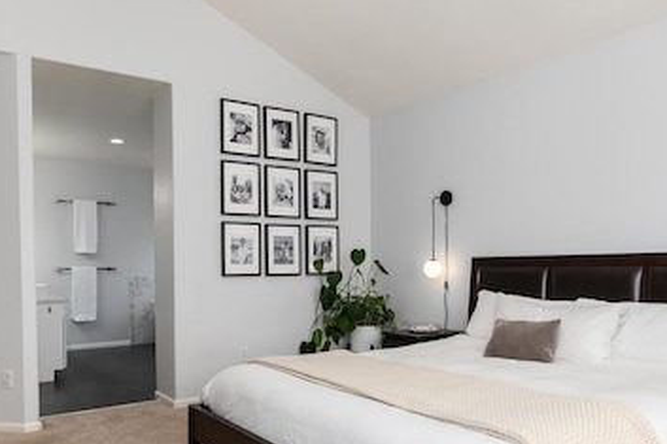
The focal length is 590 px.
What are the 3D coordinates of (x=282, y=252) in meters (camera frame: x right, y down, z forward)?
(-0.44, 0.28, 5.22)

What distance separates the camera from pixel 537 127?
4275 mm

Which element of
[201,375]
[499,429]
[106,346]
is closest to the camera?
[499,429]

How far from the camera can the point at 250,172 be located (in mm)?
5066

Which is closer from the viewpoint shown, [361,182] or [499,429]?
[499,429]

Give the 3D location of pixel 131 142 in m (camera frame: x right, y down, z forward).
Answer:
(-2.34, -0.90, 7.09)

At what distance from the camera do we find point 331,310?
211 inches

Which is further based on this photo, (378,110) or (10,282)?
(378,110)

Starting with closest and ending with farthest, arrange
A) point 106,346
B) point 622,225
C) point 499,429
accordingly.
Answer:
1. point 499,429
2. point 622,225
3. point 106,346

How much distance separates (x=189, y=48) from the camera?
487 centimetres

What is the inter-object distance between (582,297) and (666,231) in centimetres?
62

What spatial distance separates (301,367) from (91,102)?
11.8 ft

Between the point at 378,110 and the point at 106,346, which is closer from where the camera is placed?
the point at 378,110

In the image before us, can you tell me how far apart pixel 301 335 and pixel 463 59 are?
2.69m

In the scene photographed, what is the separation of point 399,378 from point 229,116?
3.06 m

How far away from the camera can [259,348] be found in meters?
5.05

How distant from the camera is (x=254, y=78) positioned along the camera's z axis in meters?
5.18

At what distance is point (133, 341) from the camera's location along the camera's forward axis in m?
8.49

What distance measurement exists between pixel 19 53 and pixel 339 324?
10.2ft

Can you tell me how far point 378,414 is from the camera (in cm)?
213

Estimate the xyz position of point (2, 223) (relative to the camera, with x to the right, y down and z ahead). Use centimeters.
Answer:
(-223, 3, 409)

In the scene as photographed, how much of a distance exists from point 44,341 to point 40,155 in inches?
116

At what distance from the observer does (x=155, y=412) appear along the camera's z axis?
14.5 feet
